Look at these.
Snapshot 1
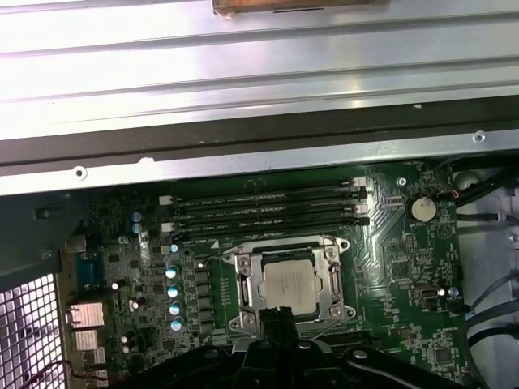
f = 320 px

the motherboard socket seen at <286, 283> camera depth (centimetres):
25
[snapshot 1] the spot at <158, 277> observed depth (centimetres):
26
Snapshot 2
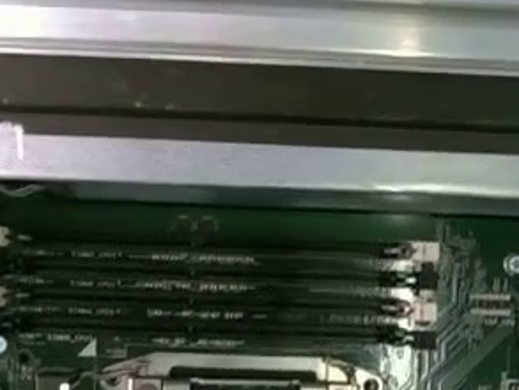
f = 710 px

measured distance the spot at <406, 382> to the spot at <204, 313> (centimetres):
8
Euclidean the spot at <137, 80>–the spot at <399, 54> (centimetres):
21
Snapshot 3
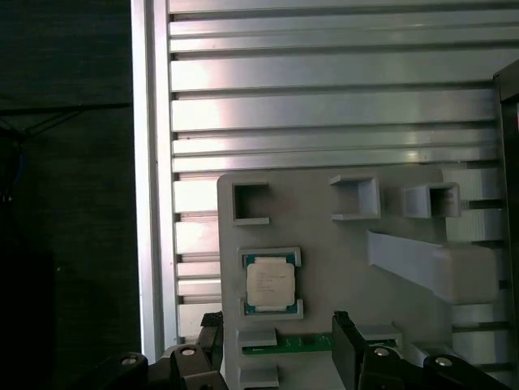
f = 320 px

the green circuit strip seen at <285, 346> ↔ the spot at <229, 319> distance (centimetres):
6
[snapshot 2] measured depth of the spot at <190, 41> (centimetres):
29
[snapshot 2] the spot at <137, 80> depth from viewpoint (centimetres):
10
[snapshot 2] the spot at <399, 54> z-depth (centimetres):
30
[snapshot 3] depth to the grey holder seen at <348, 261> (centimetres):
31
